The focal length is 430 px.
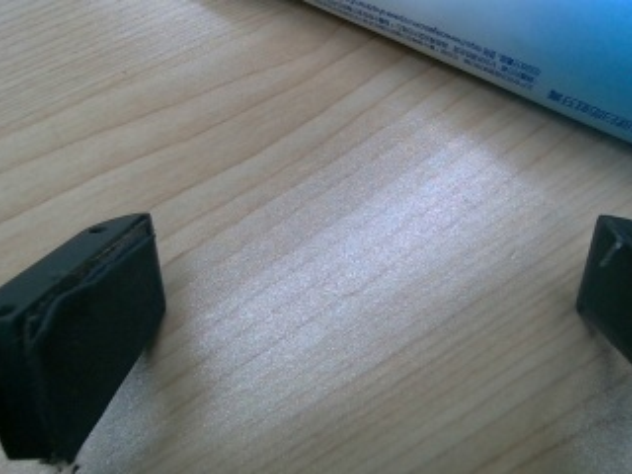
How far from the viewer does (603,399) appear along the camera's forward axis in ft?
0.292

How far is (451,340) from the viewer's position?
0.095 m

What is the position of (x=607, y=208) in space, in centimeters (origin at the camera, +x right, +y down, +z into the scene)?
(7.6, -0.7, 10.6)

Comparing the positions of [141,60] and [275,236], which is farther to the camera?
[141,60]

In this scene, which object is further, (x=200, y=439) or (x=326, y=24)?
(x=326, y=24)

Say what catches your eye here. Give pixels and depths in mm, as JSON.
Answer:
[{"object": "toothpaste tube", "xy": [617, 60], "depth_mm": 92}]

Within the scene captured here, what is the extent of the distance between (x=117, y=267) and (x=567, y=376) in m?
0.094

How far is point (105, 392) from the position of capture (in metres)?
0.070

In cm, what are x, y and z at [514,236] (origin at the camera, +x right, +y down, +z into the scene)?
(5.0, 0.0, 10.4)

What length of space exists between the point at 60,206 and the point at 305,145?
0.063 m

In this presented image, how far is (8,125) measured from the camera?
12.1 centimetres

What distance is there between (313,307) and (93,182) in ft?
0.214

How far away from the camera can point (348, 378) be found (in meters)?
0.093

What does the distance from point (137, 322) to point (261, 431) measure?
3.4 centimetres

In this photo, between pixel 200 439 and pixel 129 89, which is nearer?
pixel 200 439

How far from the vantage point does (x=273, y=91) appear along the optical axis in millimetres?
123

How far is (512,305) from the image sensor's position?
0.320ft

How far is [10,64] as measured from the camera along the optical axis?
0.129 m
